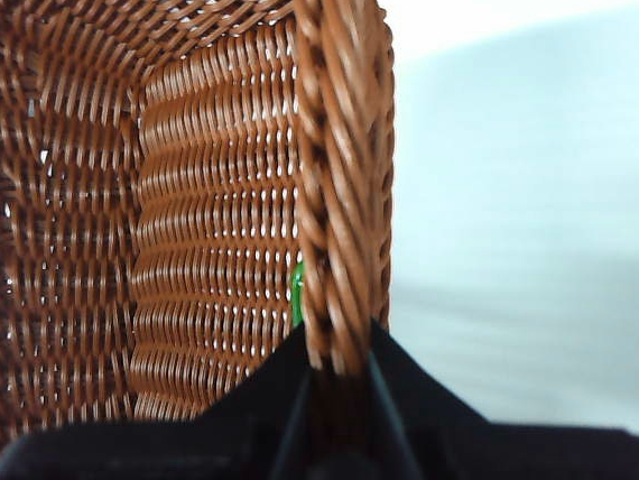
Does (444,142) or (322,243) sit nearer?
(322,243)

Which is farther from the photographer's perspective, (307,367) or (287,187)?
(287,187)

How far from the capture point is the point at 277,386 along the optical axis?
92 mm

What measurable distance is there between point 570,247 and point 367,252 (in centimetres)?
20.0

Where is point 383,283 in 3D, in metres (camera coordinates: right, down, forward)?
(0.017, 0.011, 0.132)

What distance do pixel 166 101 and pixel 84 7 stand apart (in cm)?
5.2

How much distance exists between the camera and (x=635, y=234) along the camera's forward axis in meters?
0.247

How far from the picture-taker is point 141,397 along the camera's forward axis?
25.3 centimetres

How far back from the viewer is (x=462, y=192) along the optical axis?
12.35 inches

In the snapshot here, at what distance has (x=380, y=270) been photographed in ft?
0.407

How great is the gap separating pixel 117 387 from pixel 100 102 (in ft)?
0.466

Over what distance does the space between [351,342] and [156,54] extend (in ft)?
0.665

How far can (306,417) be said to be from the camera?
0.102 meters

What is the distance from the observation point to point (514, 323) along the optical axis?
0.894 ft

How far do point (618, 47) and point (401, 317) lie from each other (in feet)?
0.658

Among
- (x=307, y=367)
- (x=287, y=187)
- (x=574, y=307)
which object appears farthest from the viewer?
(x=574, y=307)

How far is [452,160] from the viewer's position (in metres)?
0.324

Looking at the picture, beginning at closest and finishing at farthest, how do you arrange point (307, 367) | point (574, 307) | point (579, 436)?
point (579, 436), point (307, 367), point (574, 307)

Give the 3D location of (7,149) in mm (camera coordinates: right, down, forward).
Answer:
(-140, -41, 233)

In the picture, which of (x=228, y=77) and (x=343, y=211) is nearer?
(x=343, y=211)

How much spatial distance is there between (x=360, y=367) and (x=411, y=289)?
8.53 inches

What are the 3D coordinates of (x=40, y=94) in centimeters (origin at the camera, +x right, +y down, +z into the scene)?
(-13.1, -6.8, 24.2)

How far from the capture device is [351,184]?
4.09 inches
